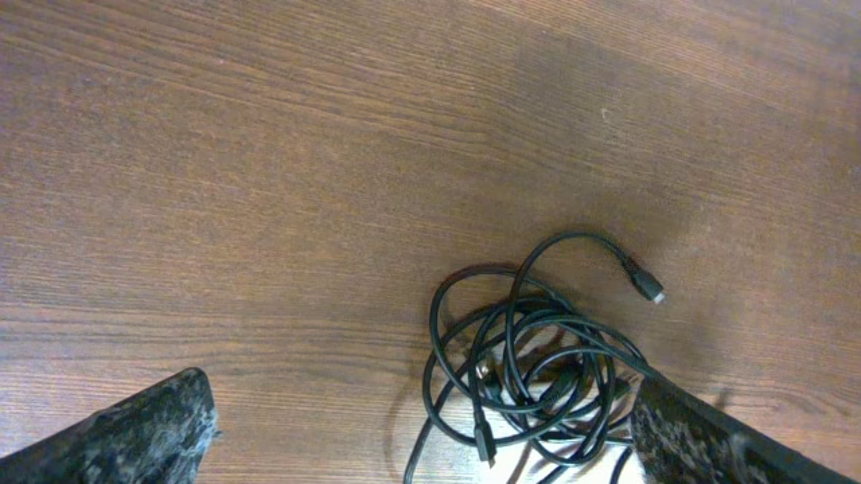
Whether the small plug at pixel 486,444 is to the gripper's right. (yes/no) Yes
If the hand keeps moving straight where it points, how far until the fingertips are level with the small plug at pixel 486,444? The small plug at pixel 486,444: 12.4 cm.
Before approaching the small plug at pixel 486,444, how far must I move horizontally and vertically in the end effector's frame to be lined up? Move 3.6 cm right and 16.8 cm down.
